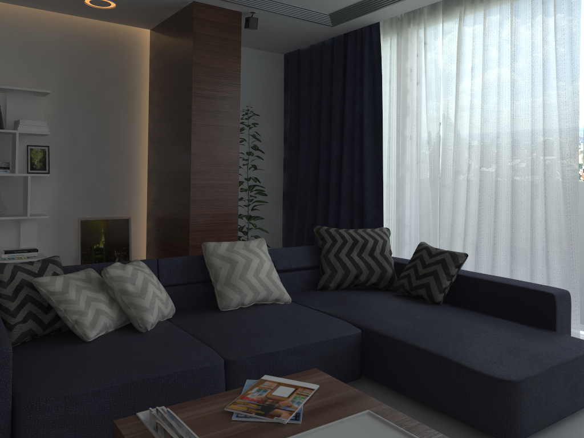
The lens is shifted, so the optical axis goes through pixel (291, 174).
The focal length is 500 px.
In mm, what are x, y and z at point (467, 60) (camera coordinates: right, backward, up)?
(1388, -3987, 897)

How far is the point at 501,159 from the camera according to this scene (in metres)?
3.73

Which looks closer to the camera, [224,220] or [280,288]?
[280,288]

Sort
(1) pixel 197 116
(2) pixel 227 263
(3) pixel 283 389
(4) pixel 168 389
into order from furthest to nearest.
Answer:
(1) pixel 197 116 > (2) pixel 227 263 > (4) pixel 168 389 > (3) pixel 283 389

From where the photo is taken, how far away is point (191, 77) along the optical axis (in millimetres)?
4156

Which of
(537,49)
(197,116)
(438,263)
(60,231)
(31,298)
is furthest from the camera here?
(60,231)

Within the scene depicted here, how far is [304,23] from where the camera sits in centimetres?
473

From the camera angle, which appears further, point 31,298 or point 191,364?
point 31,298

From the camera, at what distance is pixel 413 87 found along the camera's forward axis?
4419 mm

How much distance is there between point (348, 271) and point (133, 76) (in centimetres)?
299

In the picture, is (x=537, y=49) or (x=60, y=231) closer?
(x=537, y=49)

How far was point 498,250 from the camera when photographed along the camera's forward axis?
3726mm

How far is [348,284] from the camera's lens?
3543 millimetres

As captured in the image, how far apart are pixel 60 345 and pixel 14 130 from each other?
8.24ft

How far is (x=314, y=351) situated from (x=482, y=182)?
80.2 inches

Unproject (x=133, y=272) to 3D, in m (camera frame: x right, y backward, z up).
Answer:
(-0.83, -2.63, -0.51)

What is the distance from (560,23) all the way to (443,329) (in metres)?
2.22

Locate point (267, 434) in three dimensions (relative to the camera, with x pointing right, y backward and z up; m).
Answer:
(-0.07, -1.50, -0.78)

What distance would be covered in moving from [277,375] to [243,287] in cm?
71

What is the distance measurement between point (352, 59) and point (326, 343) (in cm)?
317

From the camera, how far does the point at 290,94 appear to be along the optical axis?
5.78 m

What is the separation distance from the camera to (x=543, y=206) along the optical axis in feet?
11.4

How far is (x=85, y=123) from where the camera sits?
4781 millimetres
